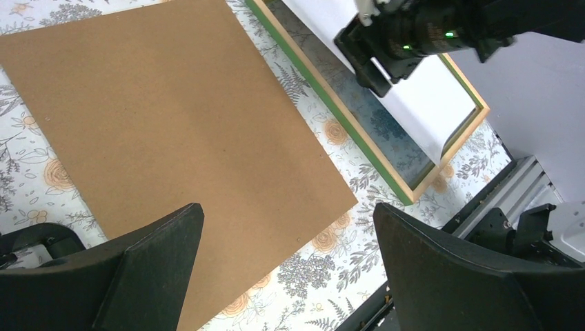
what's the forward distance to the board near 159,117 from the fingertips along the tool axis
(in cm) I'd say 21.6 cm.
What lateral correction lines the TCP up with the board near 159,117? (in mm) 174 mm left to line up with the board near 159,117.
